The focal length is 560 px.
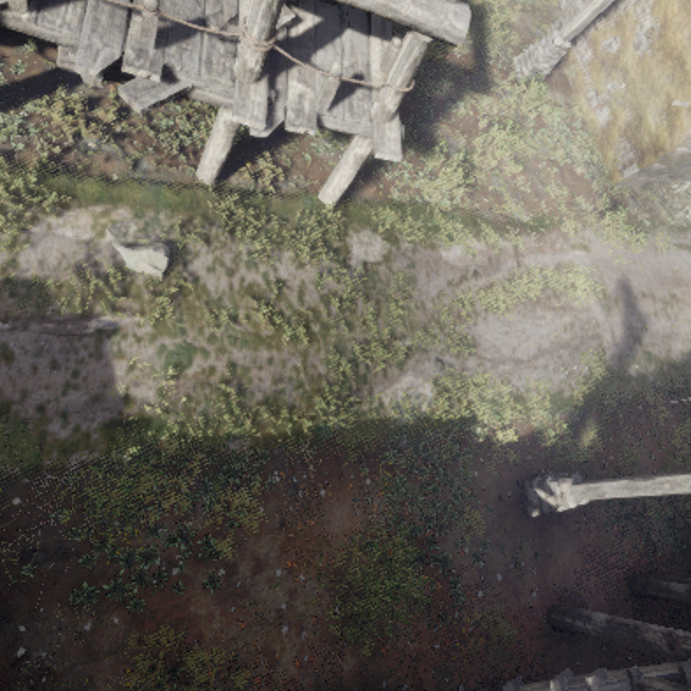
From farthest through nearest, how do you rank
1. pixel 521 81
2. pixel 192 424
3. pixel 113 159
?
pixel 521 81 > pixel 113 159 > pixel 192 424

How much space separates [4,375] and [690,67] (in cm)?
1656

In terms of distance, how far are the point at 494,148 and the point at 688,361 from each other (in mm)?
8002

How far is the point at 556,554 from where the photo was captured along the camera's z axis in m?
11.8

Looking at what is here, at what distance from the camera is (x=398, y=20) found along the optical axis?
7.69 m

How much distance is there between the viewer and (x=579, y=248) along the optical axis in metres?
14.4

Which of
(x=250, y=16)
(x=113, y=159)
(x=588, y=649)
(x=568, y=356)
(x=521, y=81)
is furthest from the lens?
(x=521, y=81)

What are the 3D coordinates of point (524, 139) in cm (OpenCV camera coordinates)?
(522, -599, 1526)

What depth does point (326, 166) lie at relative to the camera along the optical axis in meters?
12.4

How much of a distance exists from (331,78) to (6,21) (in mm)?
4381

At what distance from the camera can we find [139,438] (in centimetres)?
928

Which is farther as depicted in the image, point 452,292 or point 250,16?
point 452,292

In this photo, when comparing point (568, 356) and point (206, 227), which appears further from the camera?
point (568, 356)

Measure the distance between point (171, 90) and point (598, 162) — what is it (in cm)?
1286

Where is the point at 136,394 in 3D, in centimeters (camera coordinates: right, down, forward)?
(-320, 69, 935)

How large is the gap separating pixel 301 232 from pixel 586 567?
30.0ft

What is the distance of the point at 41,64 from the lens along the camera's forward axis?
33.9 feet

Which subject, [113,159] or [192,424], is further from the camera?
[113,159]

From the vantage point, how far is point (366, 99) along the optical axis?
9.67 meters

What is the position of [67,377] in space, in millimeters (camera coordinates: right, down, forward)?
(-4086, 397, 9047)

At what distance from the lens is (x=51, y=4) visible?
763 cm

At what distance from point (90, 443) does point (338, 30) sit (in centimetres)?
811

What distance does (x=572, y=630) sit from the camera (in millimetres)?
10739
